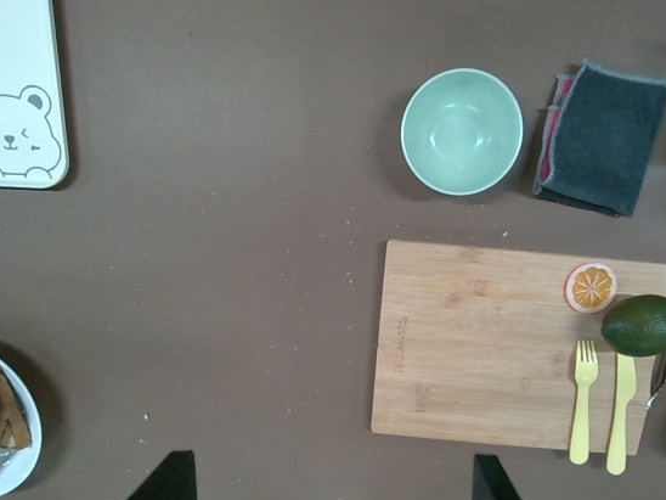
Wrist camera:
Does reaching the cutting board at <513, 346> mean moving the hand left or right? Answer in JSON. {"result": "right"}
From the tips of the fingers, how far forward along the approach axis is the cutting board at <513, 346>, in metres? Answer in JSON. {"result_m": 0.376}
